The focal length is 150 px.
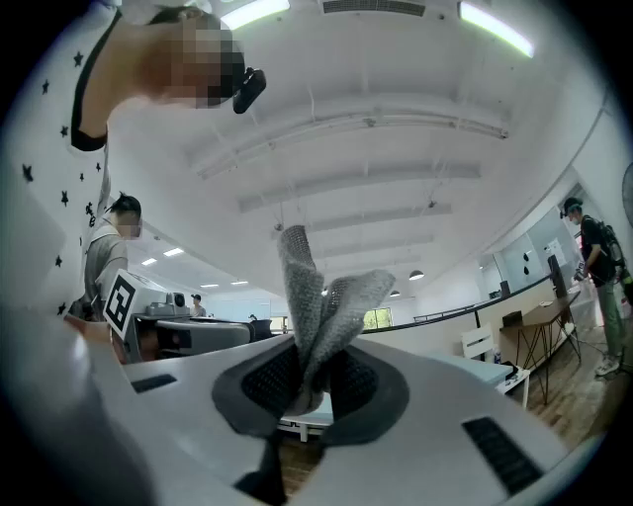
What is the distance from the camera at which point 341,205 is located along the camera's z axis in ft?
11.130

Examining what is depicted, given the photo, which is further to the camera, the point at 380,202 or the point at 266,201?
the point at 380,202

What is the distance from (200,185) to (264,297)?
4.820 m

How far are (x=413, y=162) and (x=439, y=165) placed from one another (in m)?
0.627

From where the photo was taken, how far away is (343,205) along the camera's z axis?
339.7 centimetres

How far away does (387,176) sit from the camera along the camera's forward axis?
2.509 meters

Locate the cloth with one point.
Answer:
(319,295)

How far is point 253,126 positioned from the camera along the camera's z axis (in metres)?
1.476

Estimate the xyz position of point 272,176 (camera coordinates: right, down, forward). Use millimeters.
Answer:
(-801, -1493, 2481)

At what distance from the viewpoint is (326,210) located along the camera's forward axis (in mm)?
3568

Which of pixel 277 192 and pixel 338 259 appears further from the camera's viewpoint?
pixel 338 259

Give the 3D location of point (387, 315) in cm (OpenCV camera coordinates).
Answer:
(296.6, 242.9, 568.0)

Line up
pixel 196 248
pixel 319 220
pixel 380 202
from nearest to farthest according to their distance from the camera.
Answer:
pixel 196 248 < pixel 380 202 < pixel 319 220

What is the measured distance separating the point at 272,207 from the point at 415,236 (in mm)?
4694

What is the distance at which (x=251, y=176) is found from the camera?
240.9 centimetres

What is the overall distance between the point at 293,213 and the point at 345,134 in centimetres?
207.3

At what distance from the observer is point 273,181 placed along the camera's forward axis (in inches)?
101.89

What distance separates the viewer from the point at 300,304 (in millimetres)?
81
